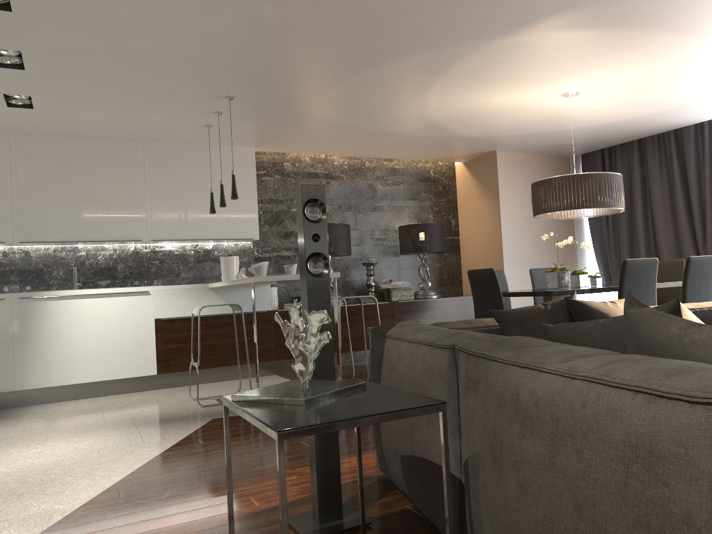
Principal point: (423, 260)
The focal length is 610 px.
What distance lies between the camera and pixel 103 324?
224 inches

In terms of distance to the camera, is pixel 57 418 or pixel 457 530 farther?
pixel 57 418

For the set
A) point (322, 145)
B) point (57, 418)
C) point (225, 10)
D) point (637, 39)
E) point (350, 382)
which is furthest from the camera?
point (322, 145)

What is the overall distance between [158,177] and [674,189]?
19.3 ft

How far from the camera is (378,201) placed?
26.0ft

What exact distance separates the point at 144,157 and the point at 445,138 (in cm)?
318

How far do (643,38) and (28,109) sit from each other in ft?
16.0

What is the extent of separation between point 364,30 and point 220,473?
8.97ft

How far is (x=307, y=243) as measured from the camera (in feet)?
7.46

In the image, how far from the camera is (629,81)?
525cm

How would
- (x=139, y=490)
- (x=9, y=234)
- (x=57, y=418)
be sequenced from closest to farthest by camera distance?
(x=139, y=490) < (x=57, y=418) < (x=9, y=234)

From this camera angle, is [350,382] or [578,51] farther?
[578,51]

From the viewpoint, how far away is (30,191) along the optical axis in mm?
5758

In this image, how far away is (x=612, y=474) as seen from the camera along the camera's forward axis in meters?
1.12

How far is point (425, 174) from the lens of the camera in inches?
327

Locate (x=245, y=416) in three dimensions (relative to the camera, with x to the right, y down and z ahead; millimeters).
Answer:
(-475, 417, 1636)

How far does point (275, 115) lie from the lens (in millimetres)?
5647

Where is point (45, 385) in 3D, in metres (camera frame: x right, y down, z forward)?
(-3.35, 1.11, 5.43)

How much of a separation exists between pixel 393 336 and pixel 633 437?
154 cm

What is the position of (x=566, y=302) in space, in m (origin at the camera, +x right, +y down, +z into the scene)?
(0.67, 0.20, 2.87)

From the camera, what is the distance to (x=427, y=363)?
211 centimetres

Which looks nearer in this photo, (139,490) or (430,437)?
(430,437)

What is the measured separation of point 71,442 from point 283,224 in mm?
3821
